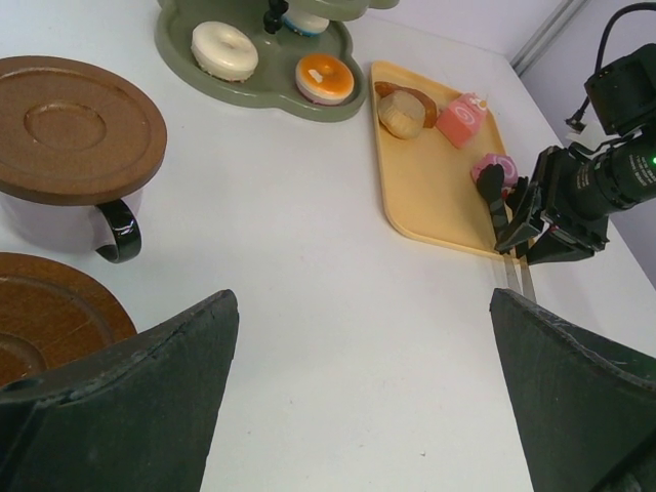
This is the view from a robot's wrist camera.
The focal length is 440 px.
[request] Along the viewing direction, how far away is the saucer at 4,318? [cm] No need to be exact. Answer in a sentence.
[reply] The distance between the lens and the saucer at 4,318 is 19 centimetres.
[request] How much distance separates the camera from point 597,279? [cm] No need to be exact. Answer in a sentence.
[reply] The depth of point 597,279 is 58 centimetres.
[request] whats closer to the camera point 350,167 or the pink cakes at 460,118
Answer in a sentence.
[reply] Of the two, point 350,167 and the pink cakes at 460,118, the one nearest the camera is point 350,167.
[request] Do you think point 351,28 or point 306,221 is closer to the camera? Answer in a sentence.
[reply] Weighing point 351,28 against point 306,221 for camera distance, the nearer is point 306,221.
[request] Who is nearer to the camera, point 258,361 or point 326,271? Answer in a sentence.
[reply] Between point 258,361 and point 326,271, the lens is nearest to point 258,361.
